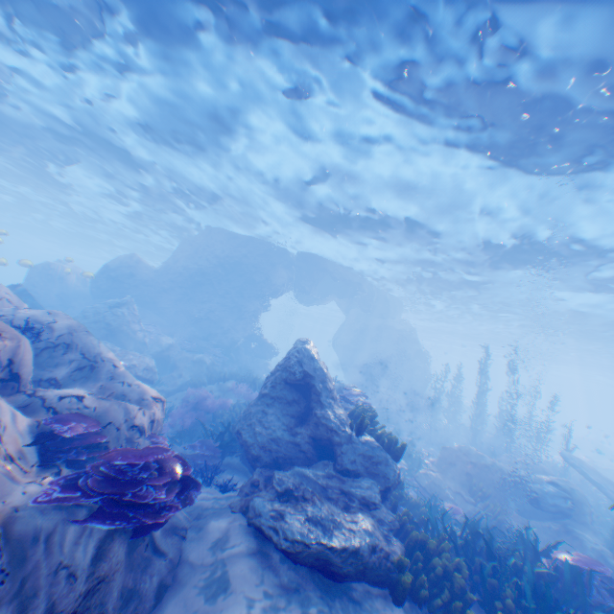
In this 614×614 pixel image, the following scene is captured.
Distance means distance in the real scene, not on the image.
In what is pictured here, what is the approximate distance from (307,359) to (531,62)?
383 inches

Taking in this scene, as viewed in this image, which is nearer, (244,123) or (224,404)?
(244,123)

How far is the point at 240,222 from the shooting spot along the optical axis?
2311 cm

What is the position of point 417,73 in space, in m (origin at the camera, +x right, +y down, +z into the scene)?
(3.17, -6.68, 8.78)

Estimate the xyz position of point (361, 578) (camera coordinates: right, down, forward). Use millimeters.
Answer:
(876, 4380, 4961)

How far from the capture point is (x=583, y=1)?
644 centimetres

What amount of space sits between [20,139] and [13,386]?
2097cm

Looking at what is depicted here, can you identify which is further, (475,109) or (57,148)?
(57,148)

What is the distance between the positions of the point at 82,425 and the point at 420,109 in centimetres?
1228

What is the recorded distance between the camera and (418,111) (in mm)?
10008

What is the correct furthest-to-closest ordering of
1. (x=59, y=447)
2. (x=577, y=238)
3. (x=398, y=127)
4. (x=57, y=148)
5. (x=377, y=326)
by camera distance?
(x=377, y=326), (x=57, y=148), (x=577, y=238), (x=398, y=127), (x=59, y=447)

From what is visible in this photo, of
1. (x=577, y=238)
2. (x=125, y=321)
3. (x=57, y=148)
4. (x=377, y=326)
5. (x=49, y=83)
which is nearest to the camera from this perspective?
(x=49, y=83)

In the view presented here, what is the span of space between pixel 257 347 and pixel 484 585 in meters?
23.4

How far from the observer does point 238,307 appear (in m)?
25.6

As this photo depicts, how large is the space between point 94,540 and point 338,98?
1236 centimetres

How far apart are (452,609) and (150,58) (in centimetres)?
1651

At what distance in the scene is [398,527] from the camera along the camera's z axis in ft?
23.1

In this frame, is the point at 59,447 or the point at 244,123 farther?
the point at 244,123

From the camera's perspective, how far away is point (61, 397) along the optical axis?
5902mm

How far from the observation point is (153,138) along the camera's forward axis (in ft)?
49.8

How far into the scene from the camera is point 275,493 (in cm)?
603

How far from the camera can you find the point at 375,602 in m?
4.90

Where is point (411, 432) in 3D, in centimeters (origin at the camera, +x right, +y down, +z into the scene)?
(853, 1026, 2516)
